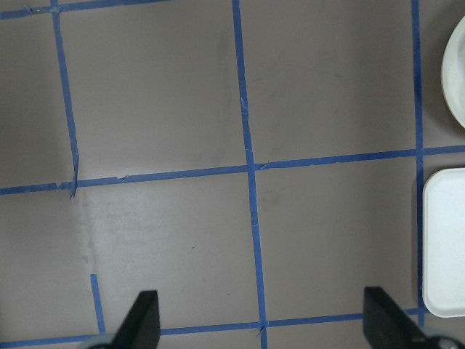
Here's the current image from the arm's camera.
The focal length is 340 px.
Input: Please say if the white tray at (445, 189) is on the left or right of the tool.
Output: right
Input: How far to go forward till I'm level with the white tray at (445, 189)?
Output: 325 mm
